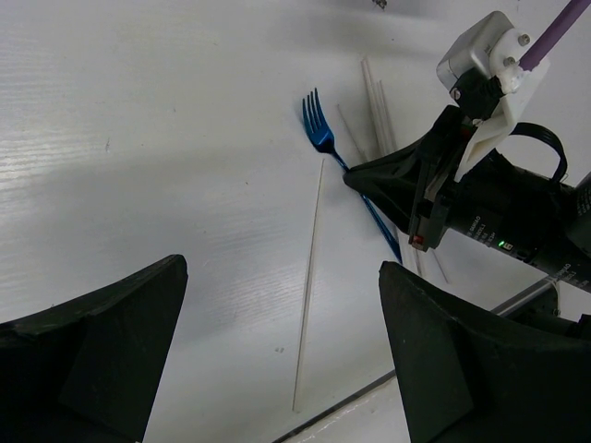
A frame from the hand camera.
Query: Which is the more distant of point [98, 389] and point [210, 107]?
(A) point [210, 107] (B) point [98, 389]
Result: (A)
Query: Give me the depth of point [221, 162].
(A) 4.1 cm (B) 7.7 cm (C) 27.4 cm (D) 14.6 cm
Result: (C)
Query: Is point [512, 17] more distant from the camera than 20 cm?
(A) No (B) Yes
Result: (B)
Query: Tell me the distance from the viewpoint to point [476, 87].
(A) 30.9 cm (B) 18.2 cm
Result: (B)
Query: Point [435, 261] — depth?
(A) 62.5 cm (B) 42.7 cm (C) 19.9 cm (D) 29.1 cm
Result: (B)
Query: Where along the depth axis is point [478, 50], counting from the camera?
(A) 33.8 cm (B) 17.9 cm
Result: (B)
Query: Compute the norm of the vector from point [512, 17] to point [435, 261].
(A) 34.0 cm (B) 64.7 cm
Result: (A)
